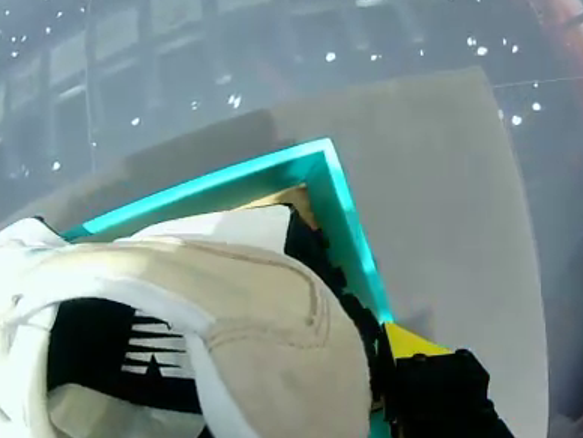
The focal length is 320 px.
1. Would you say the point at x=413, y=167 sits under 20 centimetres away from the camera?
no
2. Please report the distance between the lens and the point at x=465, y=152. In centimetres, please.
approx. 34.2 centimetres
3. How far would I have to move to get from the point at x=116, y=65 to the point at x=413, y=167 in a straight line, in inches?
approx. 15.0 inches
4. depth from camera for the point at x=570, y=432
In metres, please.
approx. 1.064 metres
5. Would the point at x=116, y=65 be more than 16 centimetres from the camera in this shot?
yes
